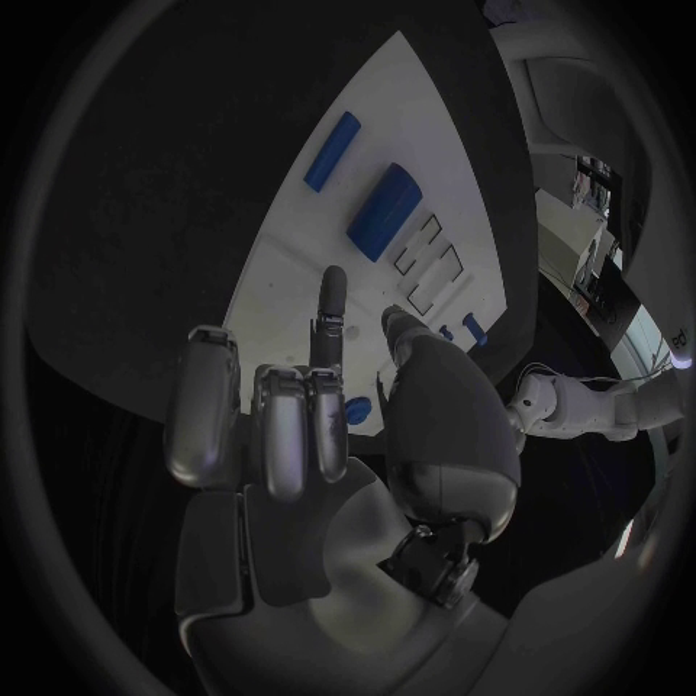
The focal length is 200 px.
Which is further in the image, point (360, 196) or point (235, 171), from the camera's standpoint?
point (360, 196)

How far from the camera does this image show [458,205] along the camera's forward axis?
16.4 cm

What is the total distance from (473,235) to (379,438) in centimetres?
42.0

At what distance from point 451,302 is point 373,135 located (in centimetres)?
19.2

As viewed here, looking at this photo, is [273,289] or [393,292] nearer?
[273,289]

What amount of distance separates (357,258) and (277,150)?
0.335ft

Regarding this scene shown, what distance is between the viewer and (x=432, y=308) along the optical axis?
0.242 metres

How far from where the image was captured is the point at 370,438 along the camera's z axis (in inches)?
18.26

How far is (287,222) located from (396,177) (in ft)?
0.286

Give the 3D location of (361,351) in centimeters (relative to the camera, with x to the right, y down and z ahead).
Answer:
(2.3, 0.4, 24.4)

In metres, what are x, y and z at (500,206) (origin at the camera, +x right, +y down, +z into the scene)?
(0.198, -0.142, 0.174)

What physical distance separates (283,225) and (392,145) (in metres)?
0.102

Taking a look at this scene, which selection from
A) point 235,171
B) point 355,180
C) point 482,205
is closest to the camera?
point 235,171

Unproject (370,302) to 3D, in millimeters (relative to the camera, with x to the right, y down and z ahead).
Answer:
(30, -39, 210)

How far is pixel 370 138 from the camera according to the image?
4.54 inches

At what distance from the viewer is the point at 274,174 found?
117mm

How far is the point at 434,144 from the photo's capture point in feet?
0.409

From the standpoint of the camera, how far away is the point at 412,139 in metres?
0.121

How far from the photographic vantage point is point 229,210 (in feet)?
0.399

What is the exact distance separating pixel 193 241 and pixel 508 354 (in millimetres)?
682

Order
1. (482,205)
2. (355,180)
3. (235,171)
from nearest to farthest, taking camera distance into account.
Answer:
(235,171) → (355,180) → (482,205)

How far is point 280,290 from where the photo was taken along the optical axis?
16.2 centimetres
